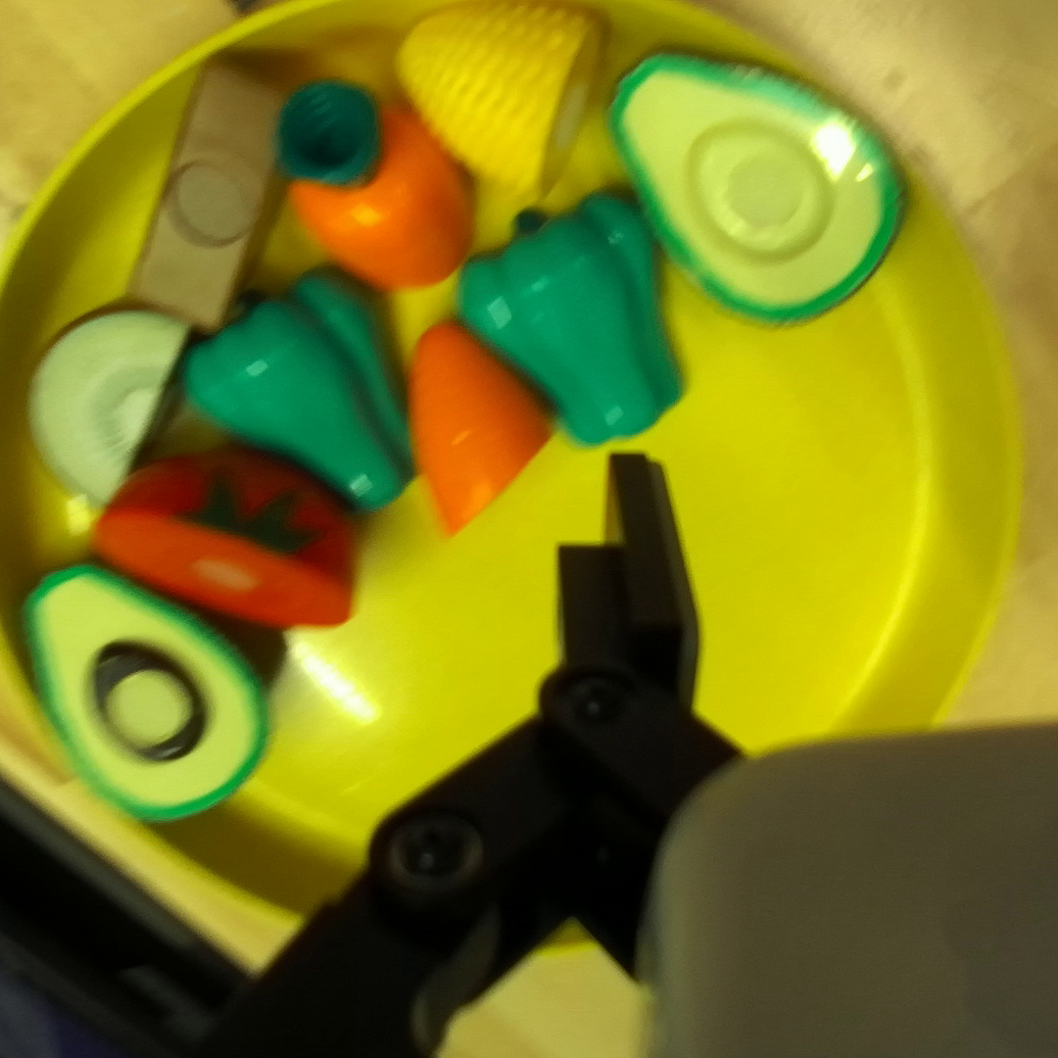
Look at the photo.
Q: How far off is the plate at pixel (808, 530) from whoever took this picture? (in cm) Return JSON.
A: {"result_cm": 27.7}
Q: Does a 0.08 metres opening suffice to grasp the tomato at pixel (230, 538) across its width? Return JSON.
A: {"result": true}
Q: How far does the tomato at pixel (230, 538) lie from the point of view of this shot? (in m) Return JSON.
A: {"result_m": 0.220}
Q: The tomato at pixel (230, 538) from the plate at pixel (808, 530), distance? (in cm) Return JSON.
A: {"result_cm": 14.9}
